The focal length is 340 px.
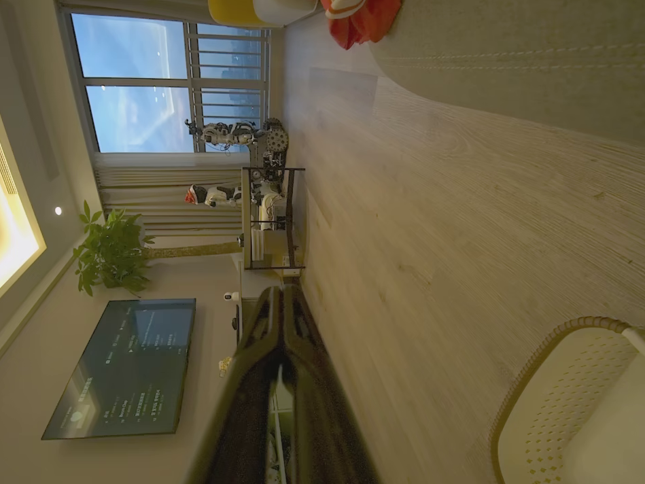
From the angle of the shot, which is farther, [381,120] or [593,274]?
[381,120]

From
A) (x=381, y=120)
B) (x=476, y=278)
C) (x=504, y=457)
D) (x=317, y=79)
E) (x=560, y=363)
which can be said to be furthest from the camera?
(x=317, y=79)

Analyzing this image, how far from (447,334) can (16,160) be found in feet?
11.989

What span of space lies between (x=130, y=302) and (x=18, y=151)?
1.724m

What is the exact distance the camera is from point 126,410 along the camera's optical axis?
6.597ft

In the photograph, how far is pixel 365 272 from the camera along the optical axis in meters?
1.400

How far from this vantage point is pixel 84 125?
3.265 metres

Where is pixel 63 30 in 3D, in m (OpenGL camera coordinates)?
(-2.394, 1.978, -2.838)

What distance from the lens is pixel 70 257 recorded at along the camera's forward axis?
3318 millimetres

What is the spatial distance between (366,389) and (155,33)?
3672mm

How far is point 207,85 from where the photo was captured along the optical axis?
3534mm

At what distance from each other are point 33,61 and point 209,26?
1696mm

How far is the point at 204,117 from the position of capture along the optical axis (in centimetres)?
368.1

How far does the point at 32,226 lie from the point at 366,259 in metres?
3.150

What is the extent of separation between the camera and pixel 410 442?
42.94 inches

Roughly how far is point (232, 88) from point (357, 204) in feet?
9.335

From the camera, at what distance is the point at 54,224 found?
10.445ft

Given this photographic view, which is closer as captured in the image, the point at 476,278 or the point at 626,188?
the point at 626,188

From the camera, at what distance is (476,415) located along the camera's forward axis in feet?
2.564

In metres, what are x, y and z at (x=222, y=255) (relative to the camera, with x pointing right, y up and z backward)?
(-1.048, -0.147, -3.487)

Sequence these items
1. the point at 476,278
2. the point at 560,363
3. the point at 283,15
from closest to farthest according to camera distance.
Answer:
the point at 560,363 < the point at 476,278 < the point at 283,15

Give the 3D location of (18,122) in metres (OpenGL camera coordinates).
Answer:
(-2.743, 1.091, -2.722)

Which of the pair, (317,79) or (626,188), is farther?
(317,79)
